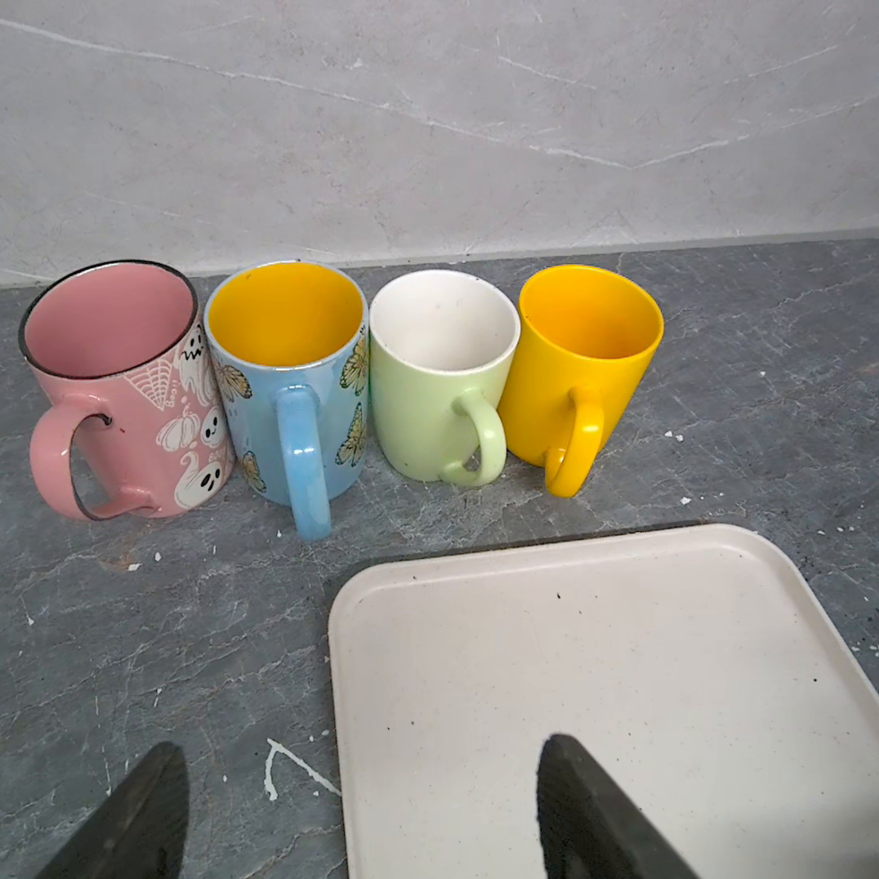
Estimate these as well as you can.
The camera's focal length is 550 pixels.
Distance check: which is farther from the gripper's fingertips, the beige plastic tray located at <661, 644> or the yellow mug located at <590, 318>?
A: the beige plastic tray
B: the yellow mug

B

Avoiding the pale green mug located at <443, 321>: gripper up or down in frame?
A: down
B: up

A

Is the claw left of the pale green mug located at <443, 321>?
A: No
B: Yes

B

